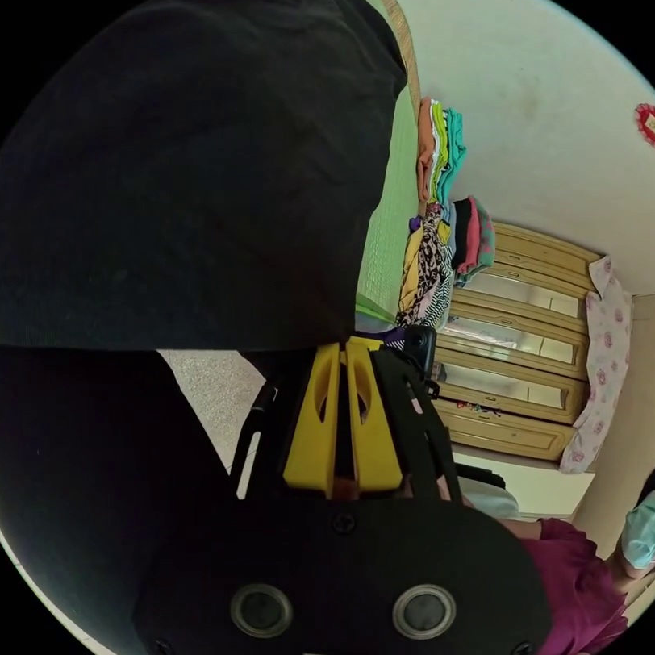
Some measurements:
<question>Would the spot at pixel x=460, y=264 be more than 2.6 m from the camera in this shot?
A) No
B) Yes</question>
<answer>A) No</answer>
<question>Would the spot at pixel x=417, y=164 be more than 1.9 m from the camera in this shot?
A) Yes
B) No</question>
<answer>B) No</answer>
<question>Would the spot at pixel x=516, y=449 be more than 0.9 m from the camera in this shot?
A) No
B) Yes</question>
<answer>B) Yes</answer>
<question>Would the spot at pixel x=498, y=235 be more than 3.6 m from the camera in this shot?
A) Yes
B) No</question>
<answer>B) No</answer>
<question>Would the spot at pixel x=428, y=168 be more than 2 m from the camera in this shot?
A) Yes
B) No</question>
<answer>B) No</answer>
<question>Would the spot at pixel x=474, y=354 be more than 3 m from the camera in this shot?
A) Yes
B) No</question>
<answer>B) No</answer>
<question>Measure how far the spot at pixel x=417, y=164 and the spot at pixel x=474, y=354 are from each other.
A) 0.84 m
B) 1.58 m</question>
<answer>B) 1.58 m</answer>
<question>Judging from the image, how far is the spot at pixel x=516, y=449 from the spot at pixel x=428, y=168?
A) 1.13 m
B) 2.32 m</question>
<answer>B) 2.32 m</answer>
